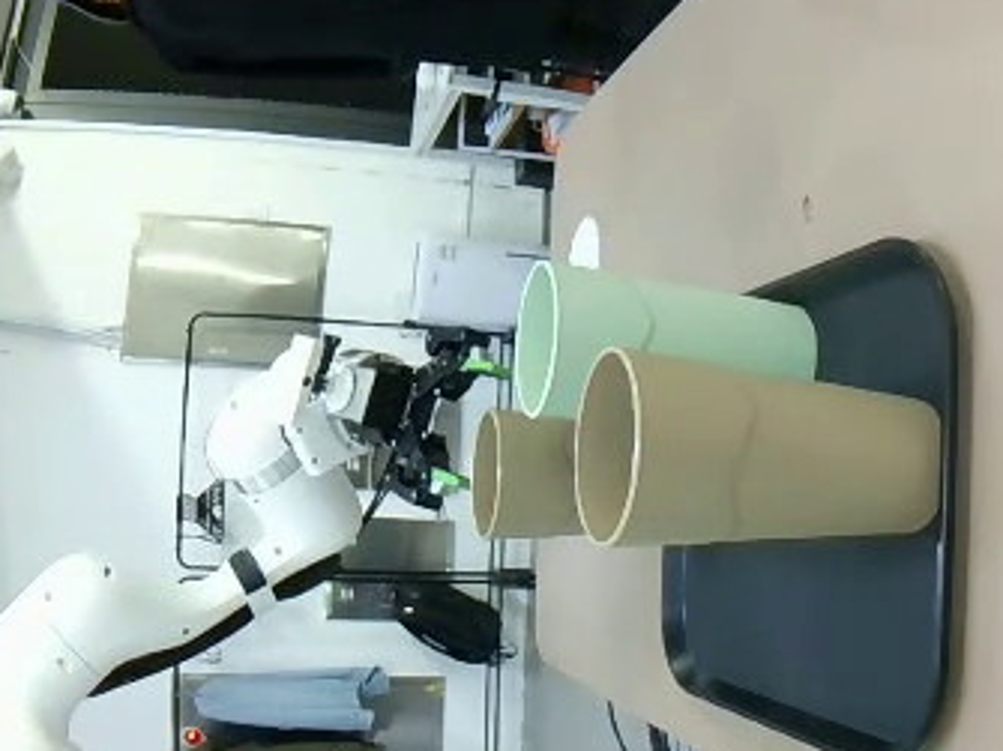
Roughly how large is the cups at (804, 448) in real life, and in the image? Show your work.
True span ≈ 16.9 cm
Edge pixels: (573, 448), (941, 448)
Apparent span = 941 - 573 = 368 px
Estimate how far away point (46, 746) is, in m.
0.821
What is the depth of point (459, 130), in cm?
373.0
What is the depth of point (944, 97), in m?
0.498
